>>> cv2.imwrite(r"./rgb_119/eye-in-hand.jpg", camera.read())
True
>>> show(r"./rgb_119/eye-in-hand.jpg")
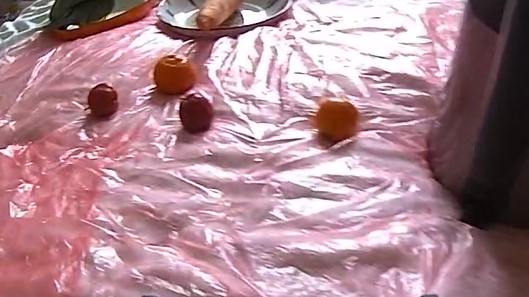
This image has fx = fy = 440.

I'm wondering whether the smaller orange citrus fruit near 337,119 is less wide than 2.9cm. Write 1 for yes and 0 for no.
0
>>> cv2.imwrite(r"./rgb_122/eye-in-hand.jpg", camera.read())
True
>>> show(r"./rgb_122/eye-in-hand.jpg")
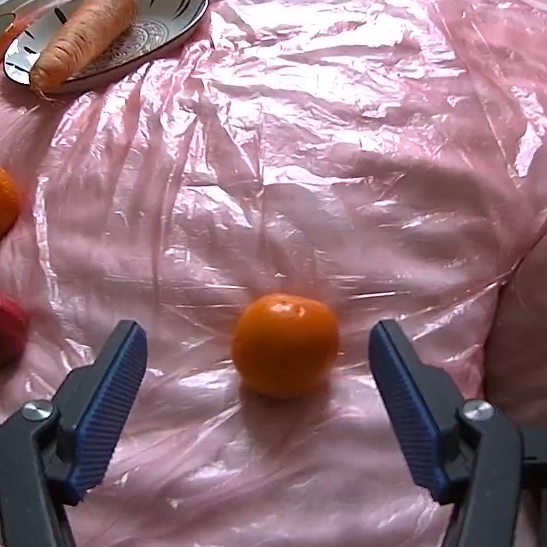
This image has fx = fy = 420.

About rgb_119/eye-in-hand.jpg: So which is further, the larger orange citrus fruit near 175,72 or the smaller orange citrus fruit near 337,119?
larger orange citrus fruit
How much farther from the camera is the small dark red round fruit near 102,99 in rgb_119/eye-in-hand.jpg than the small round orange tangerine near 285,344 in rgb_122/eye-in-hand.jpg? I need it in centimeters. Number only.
27.6
